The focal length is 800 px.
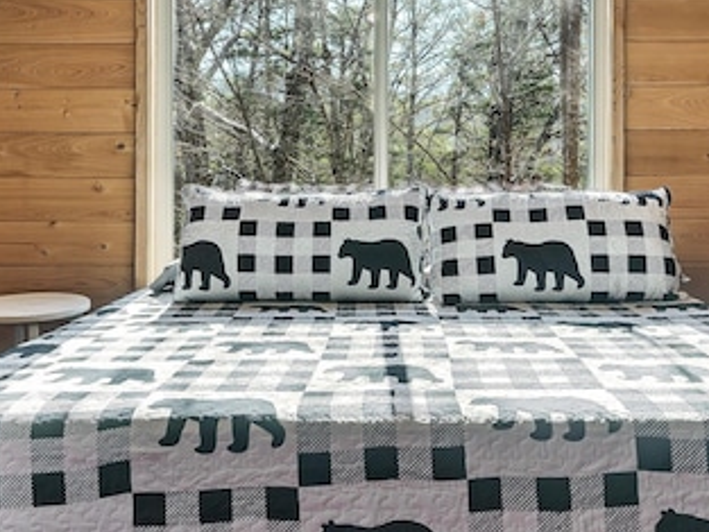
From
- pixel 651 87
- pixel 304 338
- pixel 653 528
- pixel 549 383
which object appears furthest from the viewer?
pixel 651 87

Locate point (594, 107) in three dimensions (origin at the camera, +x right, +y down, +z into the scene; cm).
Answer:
(80, -53, 262)

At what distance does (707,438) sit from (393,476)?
1.47 ft

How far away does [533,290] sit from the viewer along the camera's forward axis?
81.4 inches

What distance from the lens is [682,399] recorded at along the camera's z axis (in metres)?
1.25

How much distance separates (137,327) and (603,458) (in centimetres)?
108

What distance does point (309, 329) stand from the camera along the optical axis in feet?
5.86

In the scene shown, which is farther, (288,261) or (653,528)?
(288,261)

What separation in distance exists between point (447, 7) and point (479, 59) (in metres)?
0.21

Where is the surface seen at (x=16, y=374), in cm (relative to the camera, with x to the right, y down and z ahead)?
(-58, 18, 140)

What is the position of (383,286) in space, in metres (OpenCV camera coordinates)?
(0.08, 0.05, 2.08)

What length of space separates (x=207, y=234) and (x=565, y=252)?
937 millimetres

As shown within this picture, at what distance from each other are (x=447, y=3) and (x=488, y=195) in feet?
2.59

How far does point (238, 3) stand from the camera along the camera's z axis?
265cm

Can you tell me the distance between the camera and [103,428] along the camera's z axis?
46.5 inches

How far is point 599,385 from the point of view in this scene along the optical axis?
52.5 inches

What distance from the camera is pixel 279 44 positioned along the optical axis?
2656 millimetres

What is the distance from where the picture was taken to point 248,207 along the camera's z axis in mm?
2172

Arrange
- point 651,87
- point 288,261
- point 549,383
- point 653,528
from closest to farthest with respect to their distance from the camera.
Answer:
point 653,528
point 549,383
point 288,261
point 651,87

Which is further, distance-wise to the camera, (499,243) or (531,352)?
(499,243)

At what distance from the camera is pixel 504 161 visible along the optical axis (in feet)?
8.79

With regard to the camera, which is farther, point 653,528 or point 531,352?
point 531,352

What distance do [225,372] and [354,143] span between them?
140 cm
